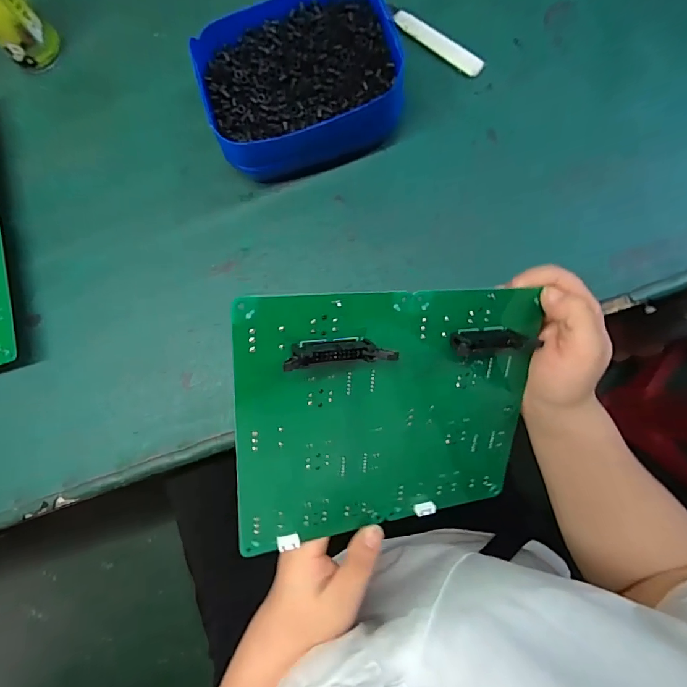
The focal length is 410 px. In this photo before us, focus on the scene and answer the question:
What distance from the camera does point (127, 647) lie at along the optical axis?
116.7 centimetres

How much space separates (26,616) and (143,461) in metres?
1.124

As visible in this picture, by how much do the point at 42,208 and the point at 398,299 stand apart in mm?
469

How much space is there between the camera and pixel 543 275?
0.875ft

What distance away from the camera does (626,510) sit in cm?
31.8

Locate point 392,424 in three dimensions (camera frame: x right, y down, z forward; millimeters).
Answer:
(31, 52, 264)

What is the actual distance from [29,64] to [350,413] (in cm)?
59.7

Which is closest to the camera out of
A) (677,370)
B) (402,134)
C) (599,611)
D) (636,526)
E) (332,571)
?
(599,611)

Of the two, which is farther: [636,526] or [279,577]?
[636,526]

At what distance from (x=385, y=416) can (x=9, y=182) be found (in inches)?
21.18

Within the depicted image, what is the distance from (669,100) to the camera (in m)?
0.439

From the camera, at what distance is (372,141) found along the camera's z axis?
1.439 feet

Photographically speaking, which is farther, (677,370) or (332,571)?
(677,370)

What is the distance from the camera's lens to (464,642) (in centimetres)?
22.0

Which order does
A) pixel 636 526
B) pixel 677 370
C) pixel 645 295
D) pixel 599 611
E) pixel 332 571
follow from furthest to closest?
pixel 677 370 → pixel 645 295 → pixel 636 526 → pixel 332 571 → pixel 599 611

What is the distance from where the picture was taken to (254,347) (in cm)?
21.1

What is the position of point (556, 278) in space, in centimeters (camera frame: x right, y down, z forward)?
(13.5, -4.1, 26.4)

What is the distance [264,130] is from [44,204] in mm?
278

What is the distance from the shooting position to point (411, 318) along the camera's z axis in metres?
0.241

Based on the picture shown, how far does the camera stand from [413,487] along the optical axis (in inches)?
11.44

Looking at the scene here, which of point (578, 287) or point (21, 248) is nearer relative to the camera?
point (578, 287)

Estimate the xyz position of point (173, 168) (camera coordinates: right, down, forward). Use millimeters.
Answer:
(-194, -199, 469)

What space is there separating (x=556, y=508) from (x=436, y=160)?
14.33 inches
